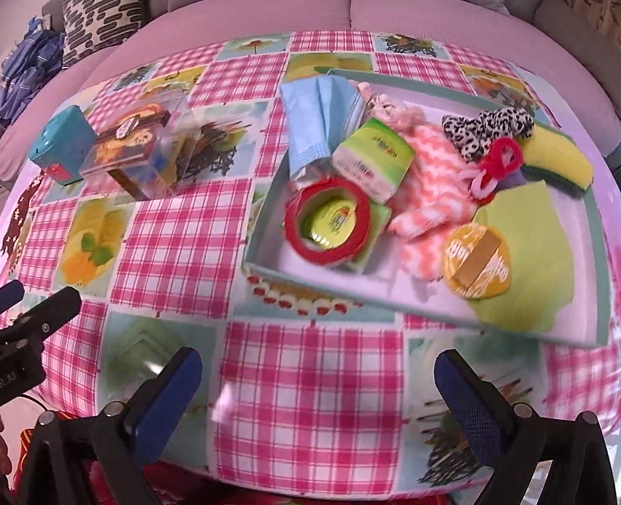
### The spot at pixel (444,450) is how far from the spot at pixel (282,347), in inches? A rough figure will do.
From the spot at pixel (282,347) to the spot at pixel (444,450) it is 5 inches.

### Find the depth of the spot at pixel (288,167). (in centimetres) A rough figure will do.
The spot at pixel (288,167) lies at roughly 21 centimetres from the camera.

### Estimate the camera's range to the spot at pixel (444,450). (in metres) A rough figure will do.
The spot at pixel (444,450) has a depth from the camera of 0.14 metres.

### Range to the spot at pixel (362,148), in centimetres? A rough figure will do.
In camera coordinates, the spot at pixel (362,148) has a depth of 17 centimetres.

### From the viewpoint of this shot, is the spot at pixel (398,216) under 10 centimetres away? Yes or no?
No

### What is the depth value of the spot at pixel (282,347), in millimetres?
The range from the camera to the spot at pixel (282,347) is 178 millimetres.

